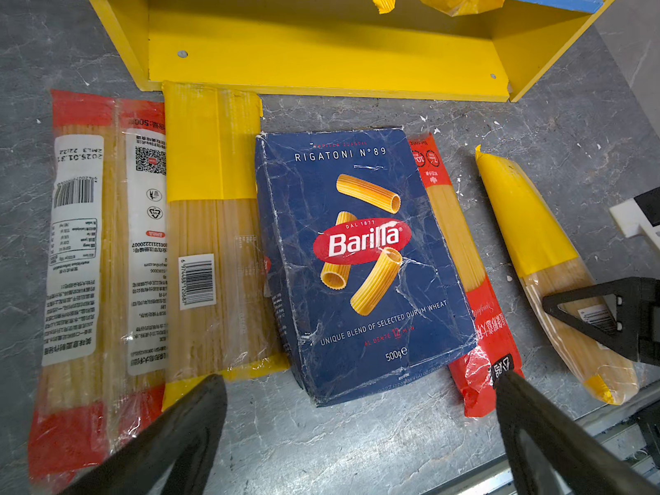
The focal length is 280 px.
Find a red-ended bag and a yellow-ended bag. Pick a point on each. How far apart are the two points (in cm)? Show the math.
Red-ended bag: pixel (74, 257), depth ~ 19.7 cm
Yellow-ended bag: pixel (215, 215), depth ~ 23.6 cm
Offset across the image ~ 8.7 cm
Depth offset = 23.6 - 19.7 = 3.9 cm
Total distance = sqrt(offset across the image**2 + depth offset**2) = sqrt(8.7**2 + 3.9**2) = 9.5 cm
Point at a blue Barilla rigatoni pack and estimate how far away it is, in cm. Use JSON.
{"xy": [360, 257], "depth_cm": 22.8}
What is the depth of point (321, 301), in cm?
20.5
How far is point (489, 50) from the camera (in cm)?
45.1
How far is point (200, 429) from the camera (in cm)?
8.2
